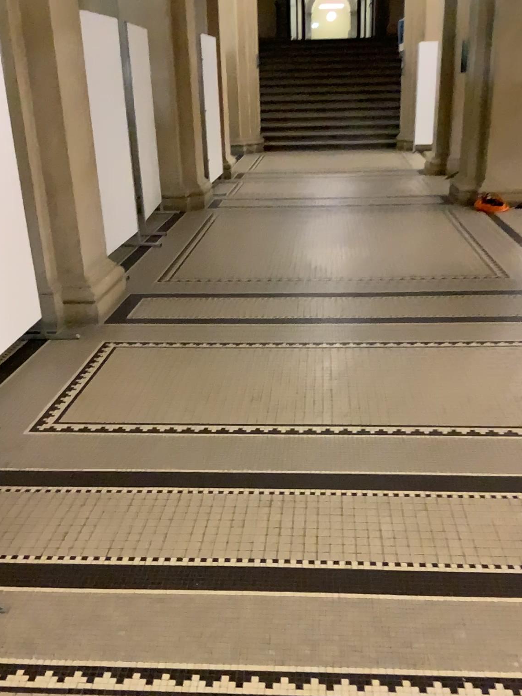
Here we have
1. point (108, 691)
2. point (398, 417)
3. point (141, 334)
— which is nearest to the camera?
point (108, 691)

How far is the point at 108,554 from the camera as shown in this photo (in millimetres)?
2477

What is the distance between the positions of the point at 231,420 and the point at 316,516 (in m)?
0.91

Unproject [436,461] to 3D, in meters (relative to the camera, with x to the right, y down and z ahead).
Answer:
(0.73, 0.47, 2.99)

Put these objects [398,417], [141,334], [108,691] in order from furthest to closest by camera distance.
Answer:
[141,334], [398,417], [108,691]

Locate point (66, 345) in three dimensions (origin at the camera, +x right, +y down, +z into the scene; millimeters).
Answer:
(-1203, -14, 4560)

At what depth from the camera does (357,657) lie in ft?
6.51

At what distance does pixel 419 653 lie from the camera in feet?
6.50

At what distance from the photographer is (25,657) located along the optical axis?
2031 mm

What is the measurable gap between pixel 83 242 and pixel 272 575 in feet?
10.1

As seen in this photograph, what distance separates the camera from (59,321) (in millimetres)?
4733

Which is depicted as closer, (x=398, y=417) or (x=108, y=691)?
(x=108, y=691)

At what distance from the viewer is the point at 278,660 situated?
78.0 inches

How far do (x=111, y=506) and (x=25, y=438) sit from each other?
30.2 inches

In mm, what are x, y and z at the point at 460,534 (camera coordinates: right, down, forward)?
(696, 648, 2510)

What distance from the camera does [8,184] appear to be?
3920 millimetres

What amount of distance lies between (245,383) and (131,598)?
1.77 meters

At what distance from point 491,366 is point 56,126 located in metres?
2.97

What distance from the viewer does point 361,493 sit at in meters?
2.80

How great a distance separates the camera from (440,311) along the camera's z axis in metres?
4.88

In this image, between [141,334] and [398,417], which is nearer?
[398,417]

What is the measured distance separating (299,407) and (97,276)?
2041 millimetres
